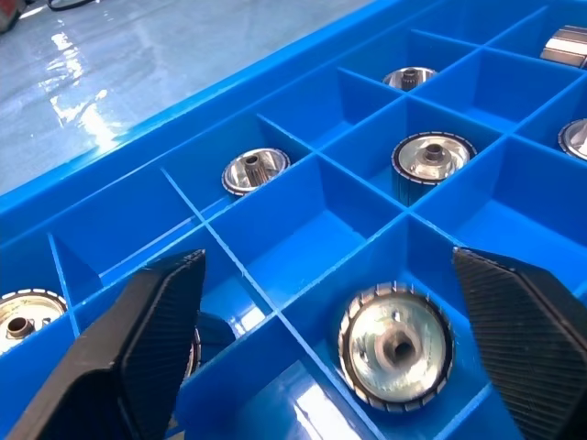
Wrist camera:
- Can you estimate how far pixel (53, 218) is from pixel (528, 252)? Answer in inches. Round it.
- ~8 in
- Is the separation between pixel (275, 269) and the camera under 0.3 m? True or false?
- true
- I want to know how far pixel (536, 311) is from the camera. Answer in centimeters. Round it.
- Depth: 7 cm.
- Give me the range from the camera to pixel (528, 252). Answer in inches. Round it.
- Its depth is about 6 in.
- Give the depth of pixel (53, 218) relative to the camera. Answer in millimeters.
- I'd say 154 mm.
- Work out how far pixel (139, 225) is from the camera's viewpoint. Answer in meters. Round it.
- Approximately 0.18 m.
